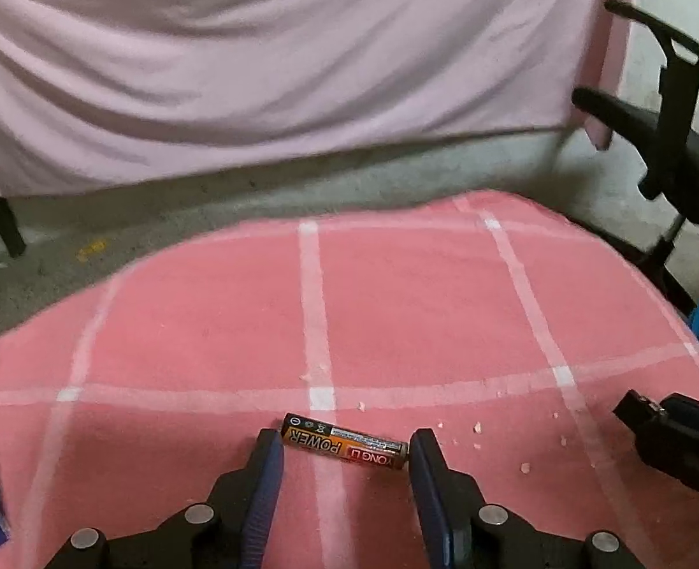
1. Work out how far pixel 410,201 is from pixel 510,453. Use cm. Use a full sentence.
Pixel 410,201 and pixel 510,453 sit about 104.0 centimeters from each other.
2. what's the real distance pixel 455,424 to pixel 215,349
Use cm. Tell me briefly.
Straight-line distance, pixel 455,424 to pixel 215,349: 9.4 centimeters.
3. Would you say pixel 410,201 lies more than 300 centimeters from where the camera is? Return a boolean.
false
4. Pixel 455,424 or pixel 434,16: which one is farther away from the camera? Use a full sentence.
Comparing how far pixel 455,424 and pixel 434,16 are from the camera, the farther is pixel 434,16.
5. Depth to pixel 215,349, please. Use cm. Use a full sentence.
The camera's distance to pixel 215,349 comes out to 14.4 centimeters.
